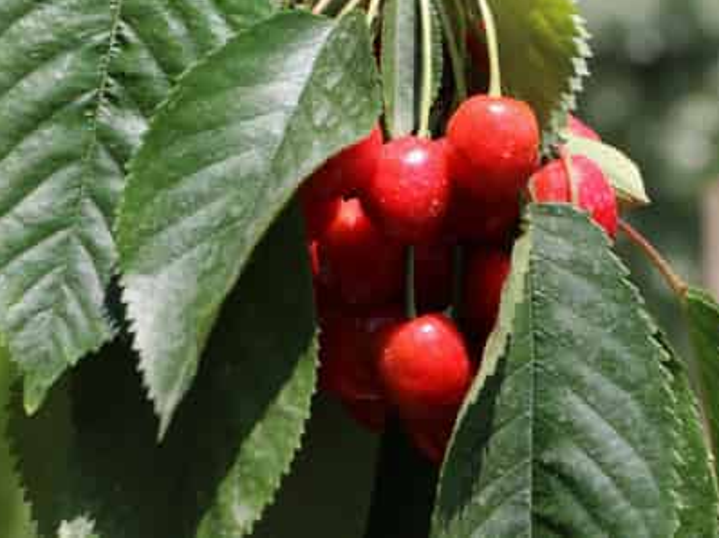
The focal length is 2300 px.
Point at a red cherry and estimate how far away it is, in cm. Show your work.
Pixel: (362, 257)
Edge pixels: (336, 206), (385, 302)
Size in pixels = sqrt((385 - 336)**2 + (302 - 206)**2) = 108 px
True size ~ 2.2 cm
Distance from the camera = focal length * true size / size in pixels = 2300 * 2.2 / 108 = 46.9 cm
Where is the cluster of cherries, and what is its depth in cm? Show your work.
Pixel: (429, 237)
Edge pixels: (345, 407), (515, 100)
Size in pixels = sqrt((515 - 345)**2 + (407 - 100)**2) = 351 px
True size ~ 7.1 cm
Distance from the camera = focal length * true size / size in pixels = 2300 * 7.1 / 351 = 46.5 cm
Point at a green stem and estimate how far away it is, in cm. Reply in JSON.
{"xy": [423, 29], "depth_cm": 46.7}
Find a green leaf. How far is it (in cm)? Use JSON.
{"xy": [74, 58], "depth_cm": 44.1}
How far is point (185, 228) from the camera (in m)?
0.415
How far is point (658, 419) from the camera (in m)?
0.445
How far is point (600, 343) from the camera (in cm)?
44.9
